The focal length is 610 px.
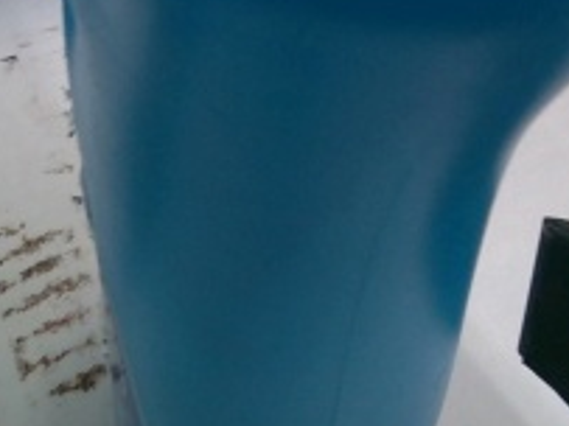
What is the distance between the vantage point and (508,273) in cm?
20.8

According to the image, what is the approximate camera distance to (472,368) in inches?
7.13

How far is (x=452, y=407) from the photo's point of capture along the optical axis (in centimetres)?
17.2

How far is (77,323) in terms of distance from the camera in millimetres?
176

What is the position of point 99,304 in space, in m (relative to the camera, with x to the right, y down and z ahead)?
(-0.057, 0.028, 0.181)

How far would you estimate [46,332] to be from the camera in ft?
0.565

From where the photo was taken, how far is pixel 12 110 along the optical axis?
246 millimetres

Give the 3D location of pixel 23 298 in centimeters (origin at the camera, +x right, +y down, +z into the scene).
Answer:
(-8.1, 2.7, 18.0)

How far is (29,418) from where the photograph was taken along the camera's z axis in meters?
0.153

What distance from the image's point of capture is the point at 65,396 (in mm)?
159

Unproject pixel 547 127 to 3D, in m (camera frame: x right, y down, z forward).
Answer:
(0.103, -0.034, 0.265)

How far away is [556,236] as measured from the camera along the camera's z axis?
0.095m
